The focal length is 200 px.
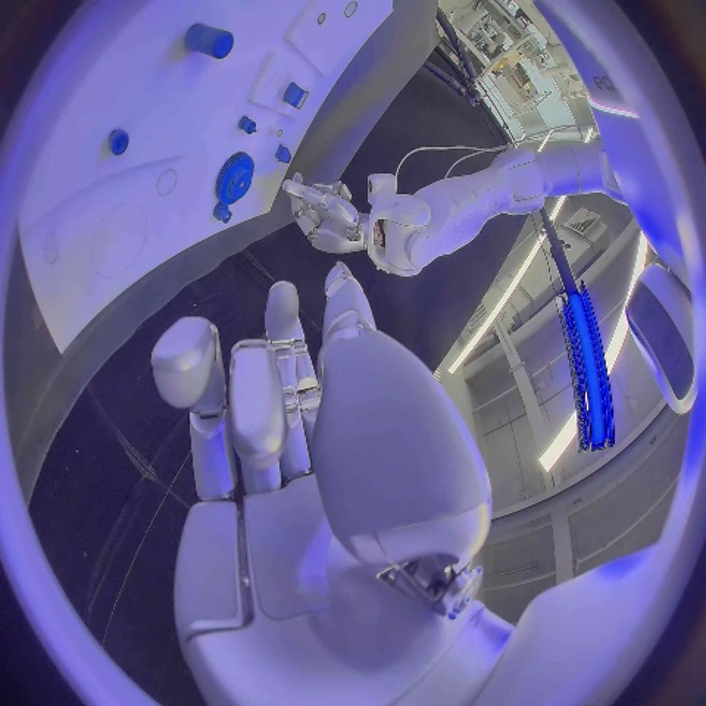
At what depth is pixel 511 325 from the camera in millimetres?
2442

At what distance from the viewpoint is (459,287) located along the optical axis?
3.781ft

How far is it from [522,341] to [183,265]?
11.530 feet

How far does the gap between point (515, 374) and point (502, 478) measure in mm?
1047

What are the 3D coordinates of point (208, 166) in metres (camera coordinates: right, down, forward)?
(-0.153, -0.165, 0.150)

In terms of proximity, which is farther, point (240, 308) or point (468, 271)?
point (468, 271)

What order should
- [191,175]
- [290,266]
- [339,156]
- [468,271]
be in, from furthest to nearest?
[468,271] > [290,266] > [339,156] > [191,175]

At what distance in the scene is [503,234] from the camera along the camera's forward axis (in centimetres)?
103.9

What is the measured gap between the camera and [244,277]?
73.0cm

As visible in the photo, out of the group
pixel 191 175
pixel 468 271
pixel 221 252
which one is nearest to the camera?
pixel 191 175

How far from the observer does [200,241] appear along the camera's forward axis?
223 mm

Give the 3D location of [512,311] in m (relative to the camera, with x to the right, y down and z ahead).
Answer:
(2.624, -0.528, 2.454)

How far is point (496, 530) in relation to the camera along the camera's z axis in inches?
46.32

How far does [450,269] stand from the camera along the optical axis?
1114mm

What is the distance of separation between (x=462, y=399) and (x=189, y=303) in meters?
2.864

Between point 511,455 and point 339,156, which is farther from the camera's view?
point 511,455

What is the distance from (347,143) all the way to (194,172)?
492mm

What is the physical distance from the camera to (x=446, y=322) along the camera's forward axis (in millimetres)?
1235

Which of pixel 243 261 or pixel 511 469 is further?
pixel 511 469

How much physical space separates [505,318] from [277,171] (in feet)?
11.243

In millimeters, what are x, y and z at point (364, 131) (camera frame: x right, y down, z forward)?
(56, -559, 475)

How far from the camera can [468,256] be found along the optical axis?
108.5 cm

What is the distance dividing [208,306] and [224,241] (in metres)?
0.446
